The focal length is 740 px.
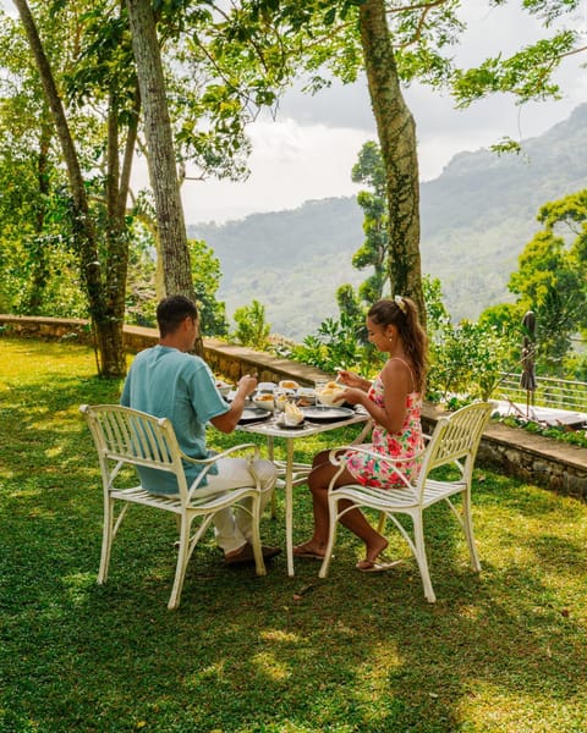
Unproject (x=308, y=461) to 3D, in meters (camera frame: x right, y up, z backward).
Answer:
(0.12, -0.72, -5.66)

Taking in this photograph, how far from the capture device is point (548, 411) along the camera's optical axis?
50.6 ft

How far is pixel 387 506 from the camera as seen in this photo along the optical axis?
3.22m

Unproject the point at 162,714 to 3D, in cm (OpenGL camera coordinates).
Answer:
(-44, -115, -246)

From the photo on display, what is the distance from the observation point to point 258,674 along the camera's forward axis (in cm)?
270

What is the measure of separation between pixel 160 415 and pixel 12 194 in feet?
45.6

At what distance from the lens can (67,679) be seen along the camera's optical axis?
8.76 ft

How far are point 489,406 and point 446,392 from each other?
140 inches

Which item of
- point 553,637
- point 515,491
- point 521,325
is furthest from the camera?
point 521,325

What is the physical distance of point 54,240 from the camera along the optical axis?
27.1ft

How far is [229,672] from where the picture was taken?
2.72 m

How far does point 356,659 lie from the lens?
9.23 feet

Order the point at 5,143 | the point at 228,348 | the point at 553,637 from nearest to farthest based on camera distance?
the point at 553,637 → the point at 228,348 → the point at 5,143

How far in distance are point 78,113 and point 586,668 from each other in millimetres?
14372

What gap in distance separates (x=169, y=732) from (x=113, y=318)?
652 cm

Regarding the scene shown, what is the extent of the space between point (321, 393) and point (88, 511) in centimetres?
174

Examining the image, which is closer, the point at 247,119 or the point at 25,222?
the point at 247,119

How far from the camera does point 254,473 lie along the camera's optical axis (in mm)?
3451

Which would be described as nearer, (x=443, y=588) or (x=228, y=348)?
(x=443, y=588)

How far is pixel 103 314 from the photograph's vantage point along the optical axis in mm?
8422

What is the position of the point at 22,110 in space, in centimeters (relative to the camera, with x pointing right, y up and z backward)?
(-556, 526, -1526)

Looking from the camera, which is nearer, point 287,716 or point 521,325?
point 287,716

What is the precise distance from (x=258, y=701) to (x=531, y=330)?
263 inches
